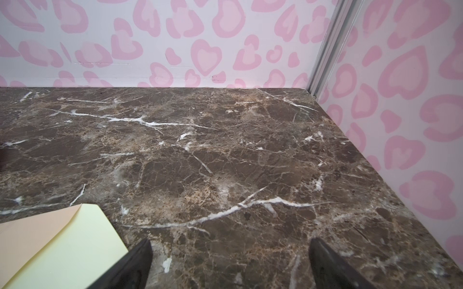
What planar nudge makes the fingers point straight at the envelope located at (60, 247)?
left 6.4 in, down 2.5 in
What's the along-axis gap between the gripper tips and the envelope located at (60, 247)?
1.5 in
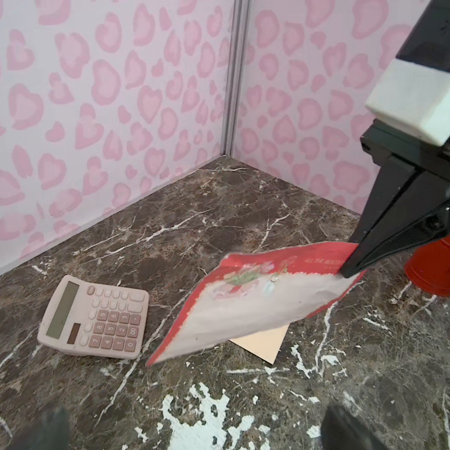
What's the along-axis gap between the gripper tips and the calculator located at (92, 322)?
11.6 in
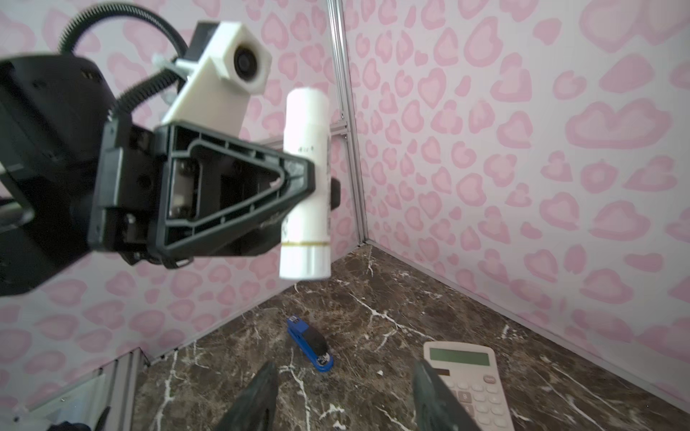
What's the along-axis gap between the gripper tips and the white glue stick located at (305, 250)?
1.2 in
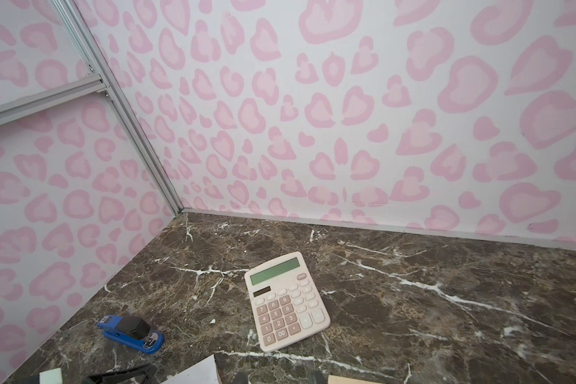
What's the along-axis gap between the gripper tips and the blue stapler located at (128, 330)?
9.7 in
